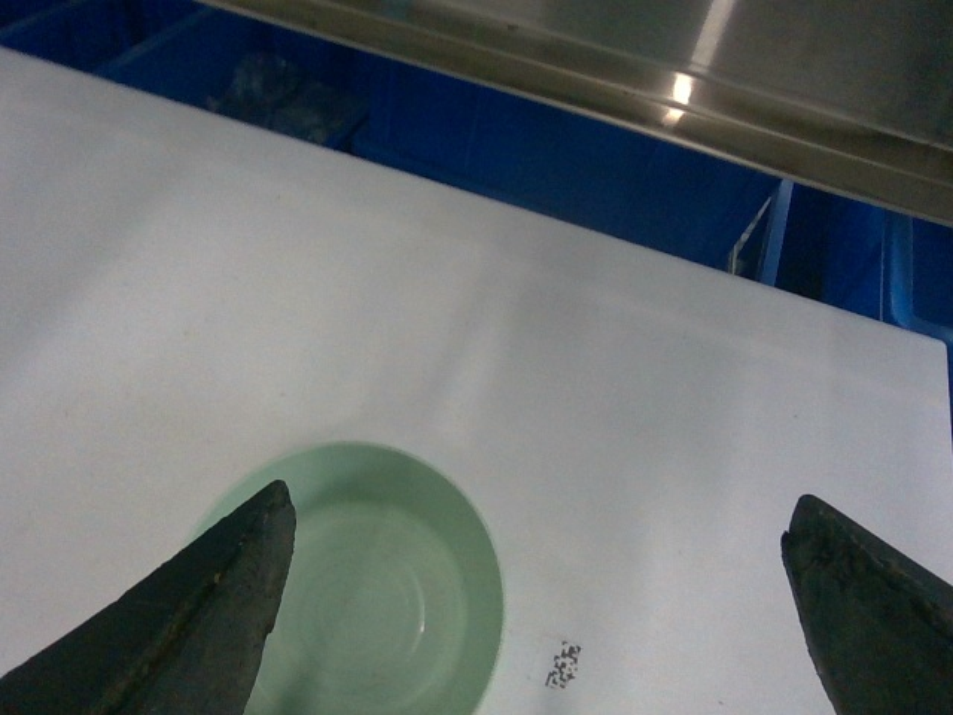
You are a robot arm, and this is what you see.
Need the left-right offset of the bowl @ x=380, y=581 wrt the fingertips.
5.9 cm to the left or so.
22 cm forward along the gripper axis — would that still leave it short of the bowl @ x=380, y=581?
nope
